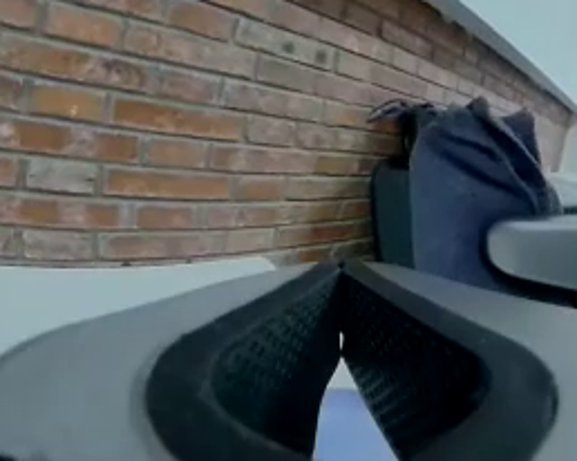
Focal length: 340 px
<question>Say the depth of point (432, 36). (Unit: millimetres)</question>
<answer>803 mm</answer>
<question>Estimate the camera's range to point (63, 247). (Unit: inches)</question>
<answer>21.8 in</answer>
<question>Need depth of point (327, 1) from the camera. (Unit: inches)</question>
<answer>23.1 in</answer>
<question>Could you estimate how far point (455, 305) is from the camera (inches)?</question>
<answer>3.3 in</answer>
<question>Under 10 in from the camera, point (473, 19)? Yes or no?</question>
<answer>no</answer>
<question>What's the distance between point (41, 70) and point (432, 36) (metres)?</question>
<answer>0.947 m</answer>
